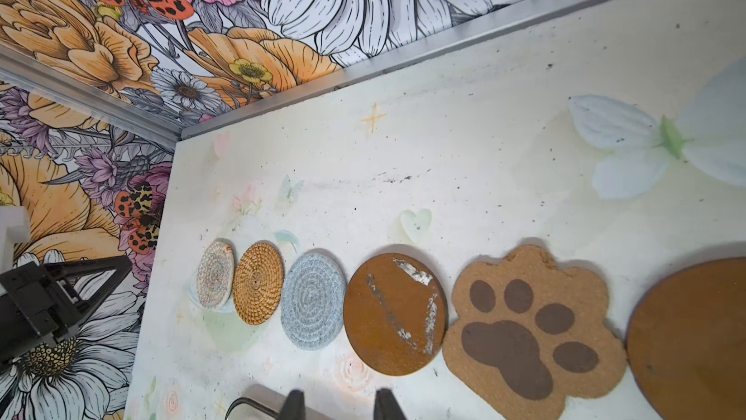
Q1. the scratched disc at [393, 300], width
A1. Maybe 4.2 inches.

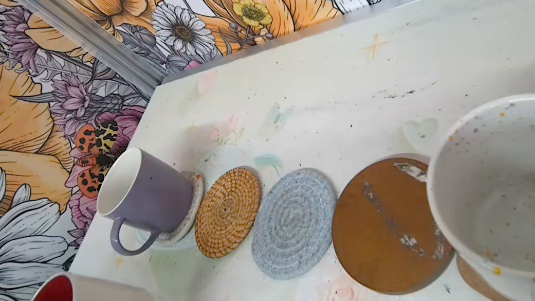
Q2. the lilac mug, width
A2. Maybe 4.4 inches.

